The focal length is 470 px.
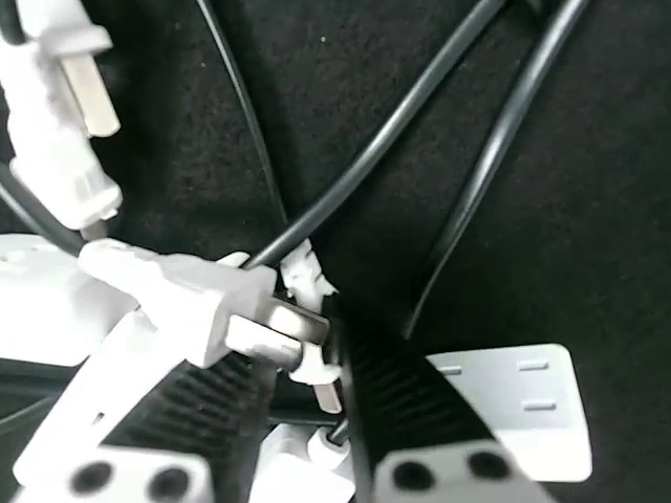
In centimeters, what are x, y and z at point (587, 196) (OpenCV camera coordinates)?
(6.0, -1.1, 11.1)

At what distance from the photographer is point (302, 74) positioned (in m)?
0.101

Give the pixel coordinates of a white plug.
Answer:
[178,298]

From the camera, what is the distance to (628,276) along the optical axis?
0.397 ft

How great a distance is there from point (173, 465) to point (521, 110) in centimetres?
9.5

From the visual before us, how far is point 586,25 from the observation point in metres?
0.094

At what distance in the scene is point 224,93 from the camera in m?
0.104

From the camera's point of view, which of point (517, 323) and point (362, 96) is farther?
point (517, 323)

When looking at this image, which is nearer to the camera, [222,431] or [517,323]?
[222,431]

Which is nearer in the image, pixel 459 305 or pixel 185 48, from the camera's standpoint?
pixel 185 48

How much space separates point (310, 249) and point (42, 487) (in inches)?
2.85

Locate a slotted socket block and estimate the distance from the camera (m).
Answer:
[507,403], 0.129 m

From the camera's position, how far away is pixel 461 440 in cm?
8.3

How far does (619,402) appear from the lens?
5.63 inches

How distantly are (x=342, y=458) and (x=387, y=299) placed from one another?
0.050 m

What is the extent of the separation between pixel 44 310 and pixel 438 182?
0.095 meters

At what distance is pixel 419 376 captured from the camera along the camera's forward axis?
0.325 feet

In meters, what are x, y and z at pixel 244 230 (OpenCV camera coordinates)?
(-0.021, -0.004, 0.121)

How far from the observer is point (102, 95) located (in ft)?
0.315
